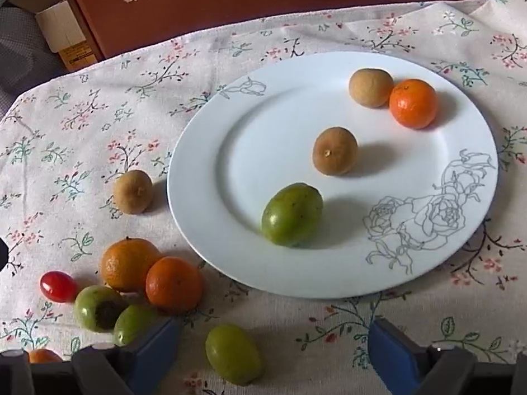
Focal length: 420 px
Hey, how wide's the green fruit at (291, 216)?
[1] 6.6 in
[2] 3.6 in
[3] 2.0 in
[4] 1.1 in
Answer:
4
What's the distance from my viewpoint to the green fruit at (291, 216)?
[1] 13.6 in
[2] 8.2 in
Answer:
2
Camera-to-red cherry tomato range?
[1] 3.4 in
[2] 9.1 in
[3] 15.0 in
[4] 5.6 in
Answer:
2
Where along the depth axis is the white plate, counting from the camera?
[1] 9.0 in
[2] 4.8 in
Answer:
1
